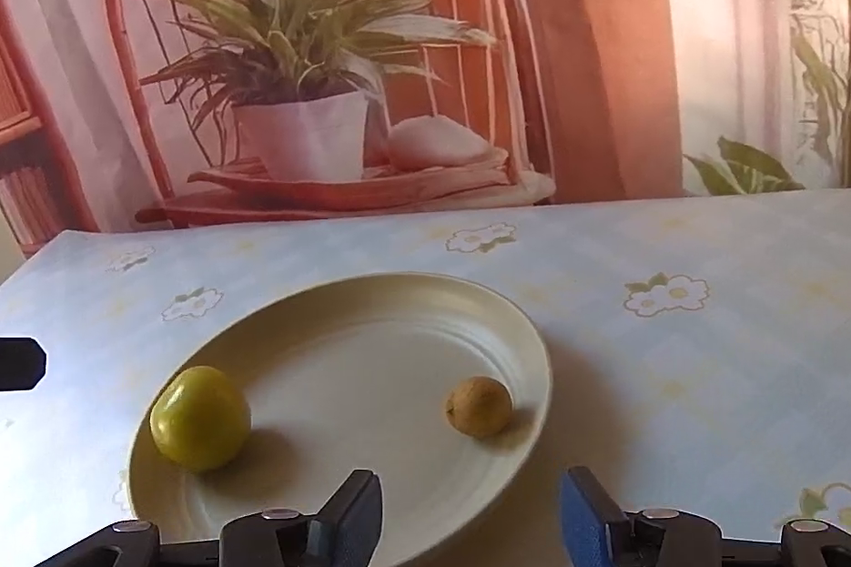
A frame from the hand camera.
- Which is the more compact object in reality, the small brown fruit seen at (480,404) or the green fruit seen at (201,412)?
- The small brown fruit
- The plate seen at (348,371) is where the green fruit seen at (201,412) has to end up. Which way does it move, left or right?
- Right
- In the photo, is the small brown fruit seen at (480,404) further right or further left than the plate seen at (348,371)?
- Right
